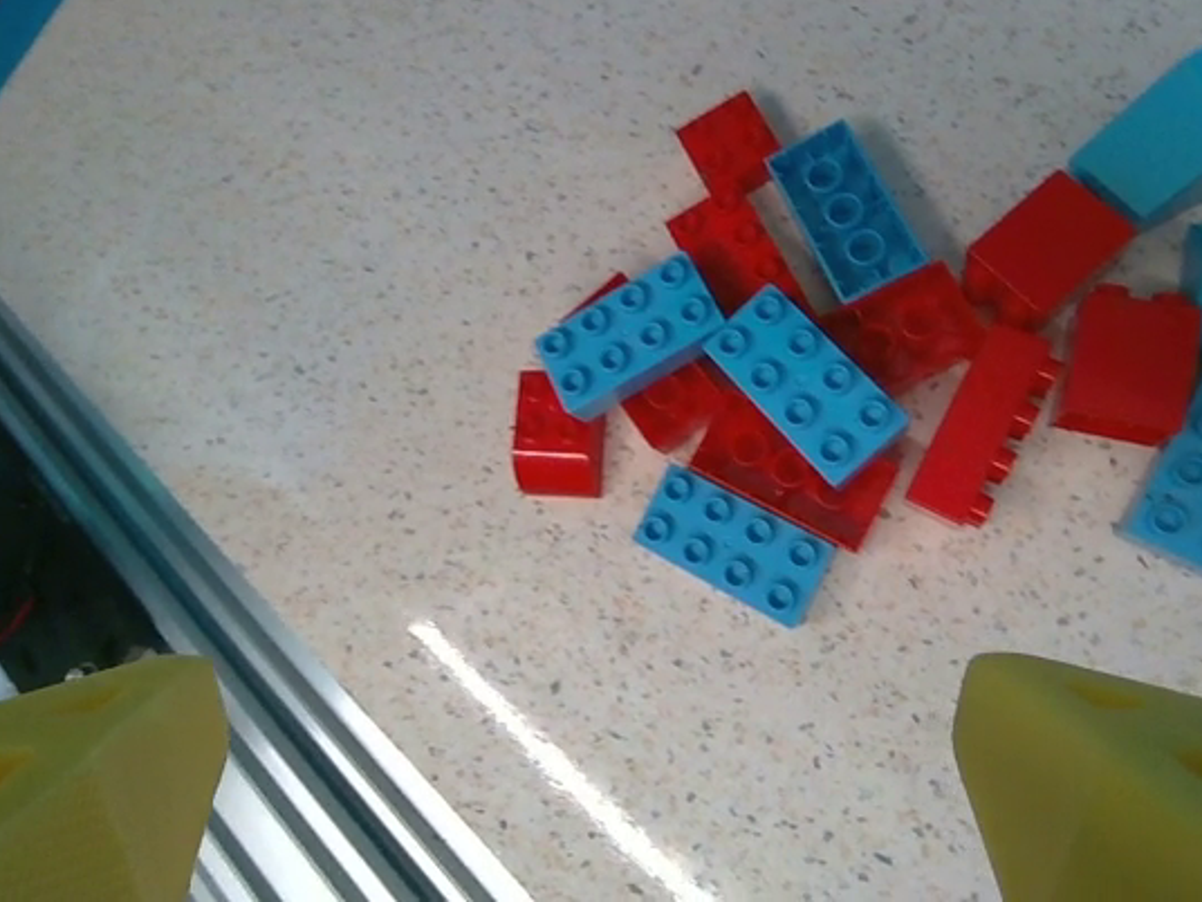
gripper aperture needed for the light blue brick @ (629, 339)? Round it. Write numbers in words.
Three centimetres.

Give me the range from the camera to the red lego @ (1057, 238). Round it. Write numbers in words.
Twenty-eight centimetres.

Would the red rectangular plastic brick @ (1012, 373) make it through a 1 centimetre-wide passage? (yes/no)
No.

